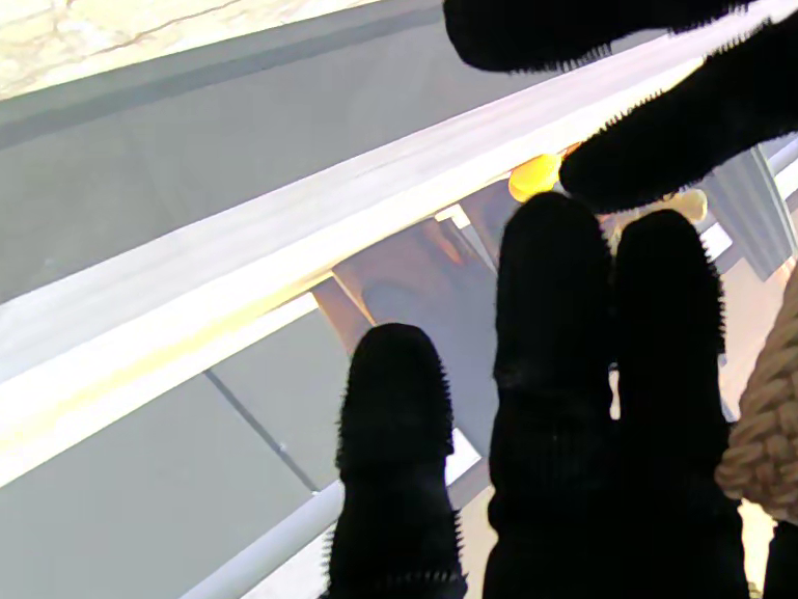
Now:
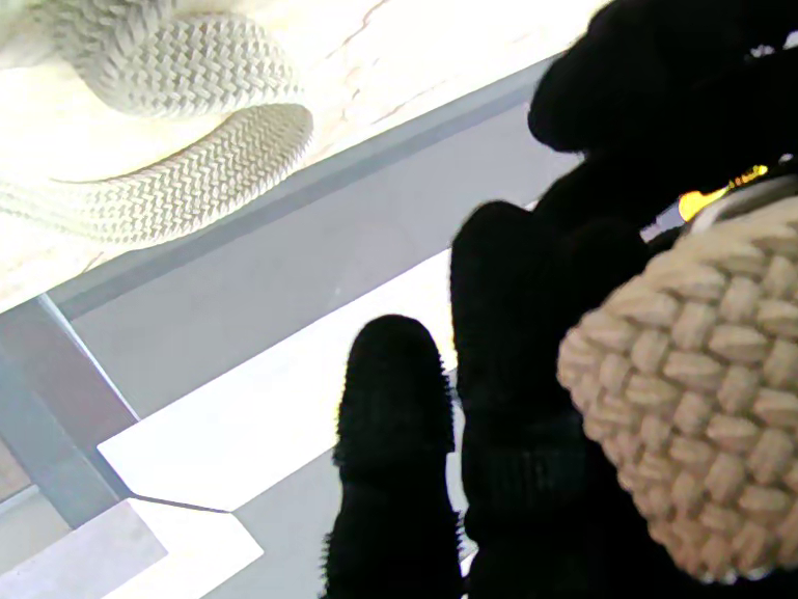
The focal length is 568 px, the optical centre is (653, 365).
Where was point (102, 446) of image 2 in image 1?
out of view
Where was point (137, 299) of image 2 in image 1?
out of view
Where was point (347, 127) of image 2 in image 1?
[75, 46]
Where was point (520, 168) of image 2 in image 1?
[323, 127]
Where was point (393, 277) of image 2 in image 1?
[148, 244]
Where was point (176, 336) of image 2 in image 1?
out of view
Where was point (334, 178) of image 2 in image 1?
[58, 114]
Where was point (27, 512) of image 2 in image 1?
out of view
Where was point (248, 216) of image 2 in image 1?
out of view
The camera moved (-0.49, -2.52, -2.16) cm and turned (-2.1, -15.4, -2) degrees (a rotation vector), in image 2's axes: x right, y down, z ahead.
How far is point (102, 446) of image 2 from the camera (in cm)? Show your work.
In image 1: out of view, so can't triangulate
Depth ≈ 30.6 cm
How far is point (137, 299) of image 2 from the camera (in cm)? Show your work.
In image 1: out of view, so can't triangulate
Depth ≈ 32.1 cm
